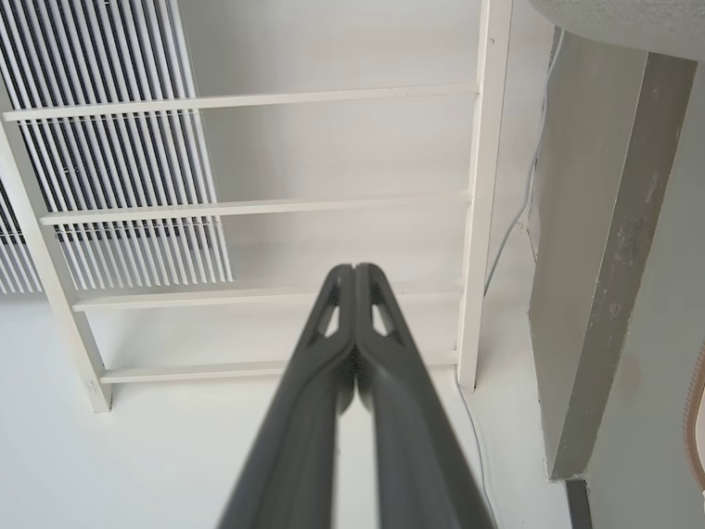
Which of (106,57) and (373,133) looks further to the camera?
(373,133)

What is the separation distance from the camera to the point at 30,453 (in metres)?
1.05

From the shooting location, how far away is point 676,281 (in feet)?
2.25

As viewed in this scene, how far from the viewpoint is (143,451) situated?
1.05 m

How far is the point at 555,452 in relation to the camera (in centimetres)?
99.0

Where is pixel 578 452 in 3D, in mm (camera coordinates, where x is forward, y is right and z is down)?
(980, 477, 394)

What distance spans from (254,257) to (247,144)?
0.28 m

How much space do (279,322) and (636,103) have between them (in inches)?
32.62

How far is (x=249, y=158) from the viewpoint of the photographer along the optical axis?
104.4 cm

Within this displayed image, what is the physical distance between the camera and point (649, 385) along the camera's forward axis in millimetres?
765

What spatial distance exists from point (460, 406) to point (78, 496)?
2.903 ft

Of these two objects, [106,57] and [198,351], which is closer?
[106,57]

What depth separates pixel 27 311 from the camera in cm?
116.1

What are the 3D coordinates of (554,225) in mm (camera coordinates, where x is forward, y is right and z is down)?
(926, 411, -79)

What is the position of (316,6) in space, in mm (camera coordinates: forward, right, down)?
(891, -70, -524)

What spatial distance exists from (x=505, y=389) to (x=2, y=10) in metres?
1.23

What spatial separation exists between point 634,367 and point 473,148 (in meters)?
0.48

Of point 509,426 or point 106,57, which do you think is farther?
point 509,426

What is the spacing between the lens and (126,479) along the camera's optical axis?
1035 mm

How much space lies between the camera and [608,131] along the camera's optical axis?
707mm

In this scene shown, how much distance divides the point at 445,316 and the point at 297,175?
488 mm
